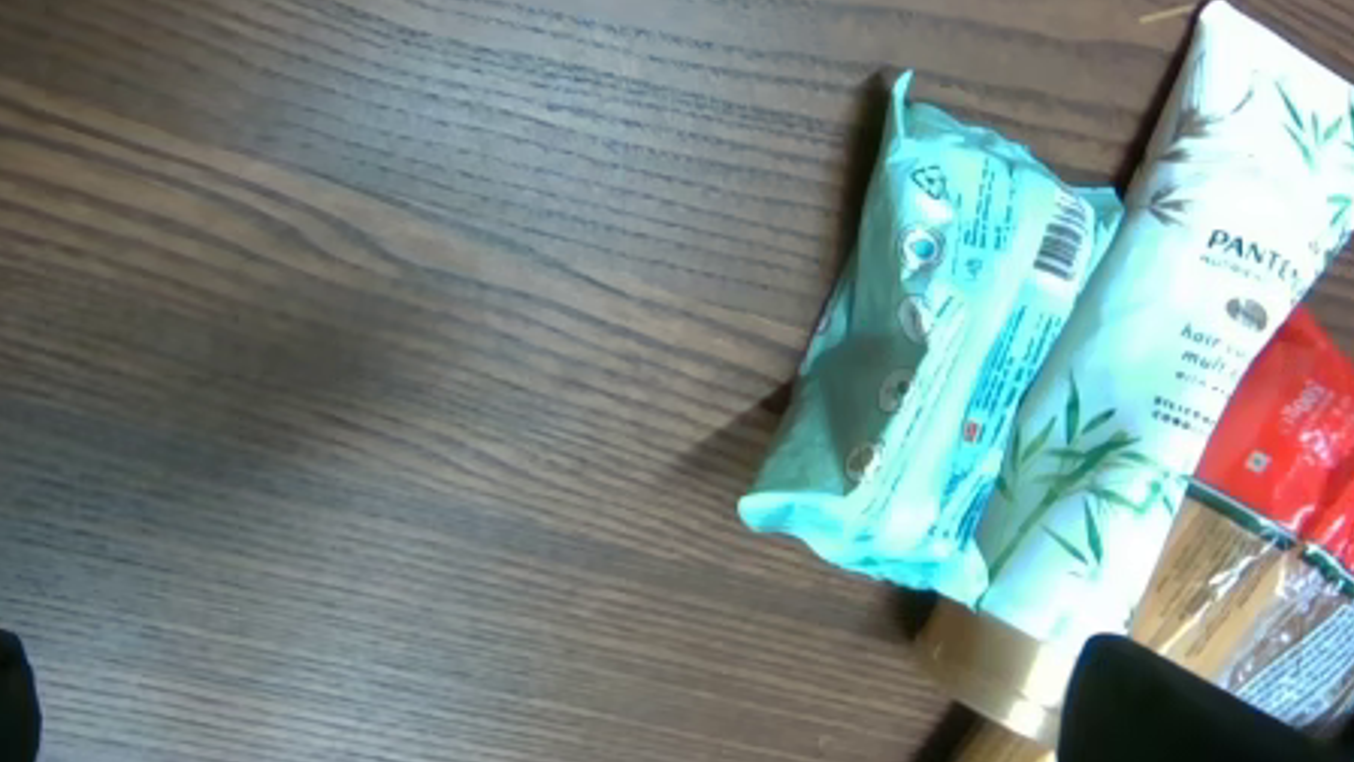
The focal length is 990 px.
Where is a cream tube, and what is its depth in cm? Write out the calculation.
Location: (1276, 152)
Edge pixels: (985, 612), (1319, 65)
Span in the image = sqrt((1319 - 985)^2 + (612 - 65)^2) = 641 px
Actual span ≈ 18.8 cm
Depth = focal length * actual span / span in the image = 990 * 18.8 / 641 = 29.0 cm
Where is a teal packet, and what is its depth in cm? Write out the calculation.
Location: (983, 237)
Edge pixels: (850, 570), (1010, 142)
Span in the image = sqrt((1010 - 850)^2 + (570 - 142)^2) = 457 px
Actual span ≈ 12.0 cm
Depth = focal length * actual span / span in the image = 990 * 12.0 / 457 = 26.0 cm
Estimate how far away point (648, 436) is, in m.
0.269
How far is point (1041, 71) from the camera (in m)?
0.272
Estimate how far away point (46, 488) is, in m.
0.236
